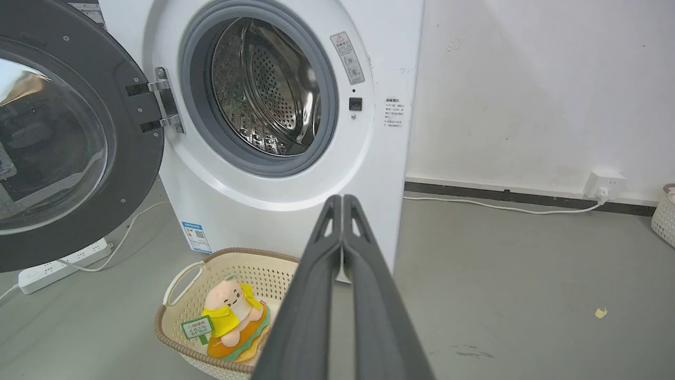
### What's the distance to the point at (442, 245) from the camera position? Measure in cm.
82.3 cm

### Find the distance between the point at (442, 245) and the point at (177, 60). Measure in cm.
84.6 cm

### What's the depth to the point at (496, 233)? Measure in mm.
859 mm

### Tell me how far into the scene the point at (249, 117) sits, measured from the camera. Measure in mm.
751 mm

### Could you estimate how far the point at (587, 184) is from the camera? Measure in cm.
88.8 cm

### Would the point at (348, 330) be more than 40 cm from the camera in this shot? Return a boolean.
true

